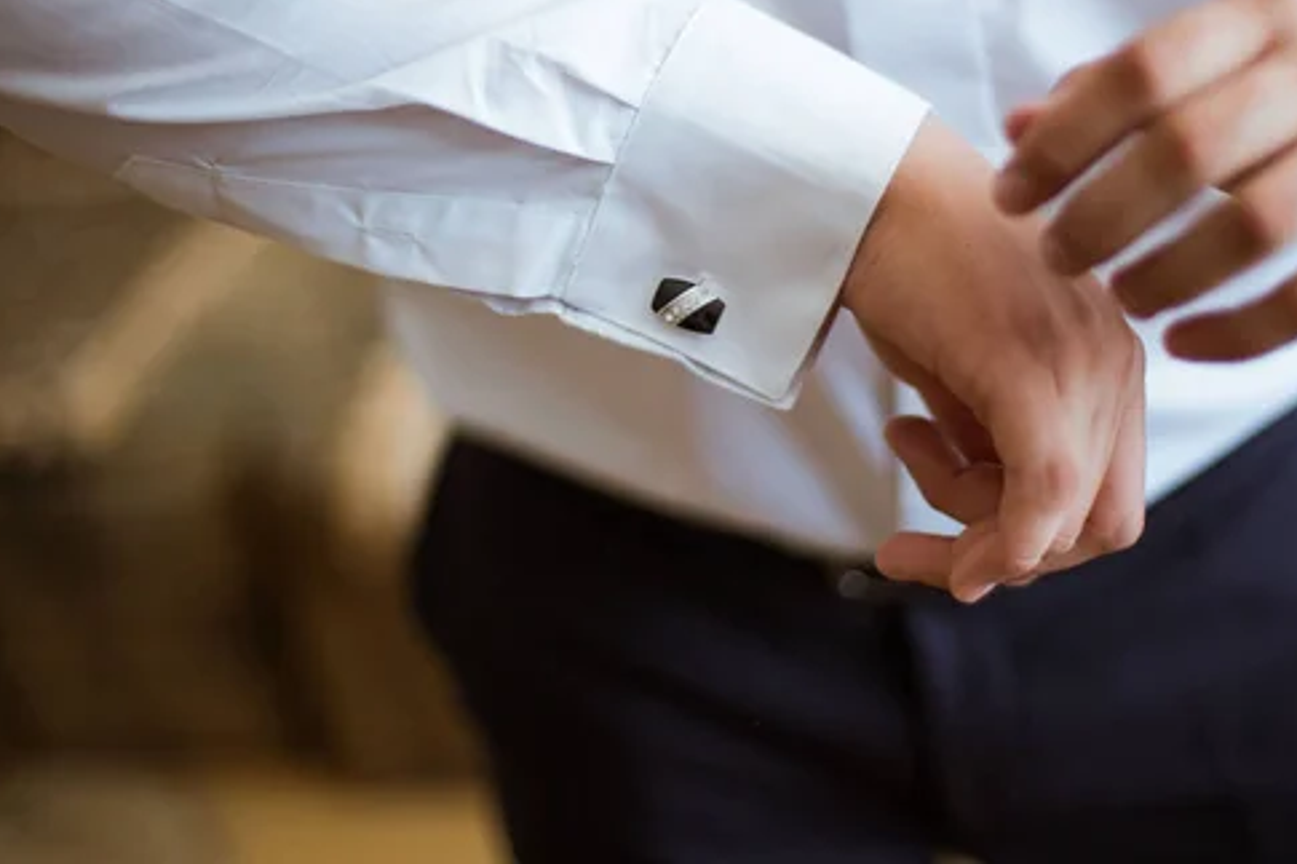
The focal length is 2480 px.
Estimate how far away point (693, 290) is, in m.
0.741
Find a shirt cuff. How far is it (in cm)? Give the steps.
Location: (744, 196)
Edge pixels: (669, 351), (814, 41)
Apparent size = √((814 − 669)² + (351 − 41)²) = 342 px
Physical size ≈ 10.0 cm
Distance from the camera = focal length × physical size ÷ apparent size = 2480 × 10.0 ÷ 342 = 72.5 cm
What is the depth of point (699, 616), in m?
0.936
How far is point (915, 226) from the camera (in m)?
0.710
